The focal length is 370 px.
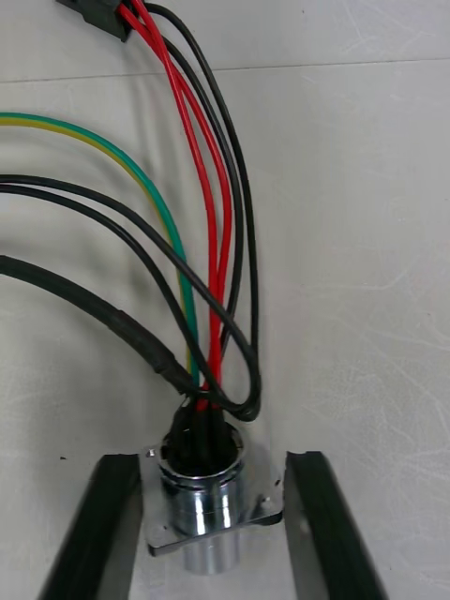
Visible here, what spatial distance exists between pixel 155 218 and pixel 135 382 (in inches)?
1.81

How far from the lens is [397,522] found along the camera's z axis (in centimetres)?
10.9

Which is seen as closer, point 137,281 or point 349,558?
point 349,558

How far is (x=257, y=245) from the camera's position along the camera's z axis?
0.348 feet

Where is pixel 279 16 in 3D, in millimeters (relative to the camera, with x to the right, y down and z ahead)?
(17, -84, 108)

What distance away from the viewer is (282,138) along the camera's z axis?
10.8 cm

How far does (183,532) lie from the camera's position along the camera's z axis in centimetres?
9.0

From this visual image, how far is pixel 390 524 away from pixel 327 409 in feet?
0.132

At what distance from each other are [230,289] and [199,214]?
0.023 m

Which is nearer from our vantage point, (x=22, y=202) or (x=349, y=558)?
(x=349, y=558)

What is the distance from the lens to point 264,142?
0.351 feet

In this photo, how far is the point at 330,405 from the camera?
108 mm

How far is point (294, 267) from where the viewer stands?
0.107 meters

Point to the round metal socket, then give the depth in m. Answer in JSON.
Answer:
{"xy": [208, 511], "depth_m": 0.090}

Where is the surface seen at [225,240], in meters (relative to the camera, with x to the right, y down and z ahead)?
(0.001, -0.016, 0.102)

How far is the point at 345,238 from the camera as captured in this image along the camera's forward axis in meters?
0.109
